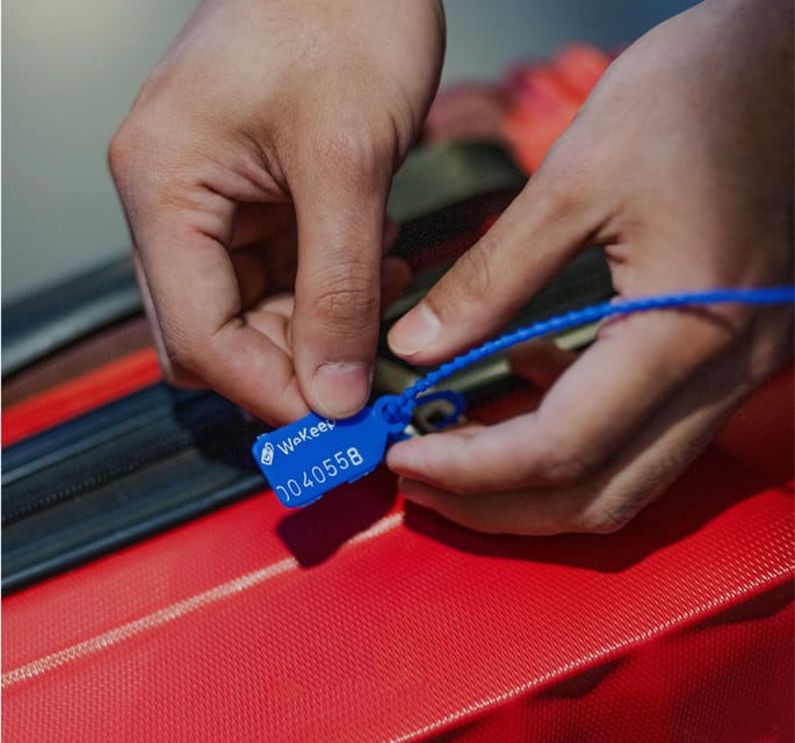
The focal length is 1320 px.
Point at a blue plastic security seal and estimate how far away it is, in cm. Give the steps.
Pixel: (327, 451)
Endpoints: (265, 475), (407, 418)
Size in the image = sqrt((407 - 265)^2 + (475 - 418)^2) = 153 px
Physical size ≈ 3.6 cm
Depth = focal length * physical size / size in the image = 1320 * 3.6 / 153 = 31.1 cm
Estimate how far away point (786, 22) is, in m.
0.294
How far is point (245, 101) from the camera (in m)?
0.324
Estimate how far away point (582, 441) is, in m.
0.282
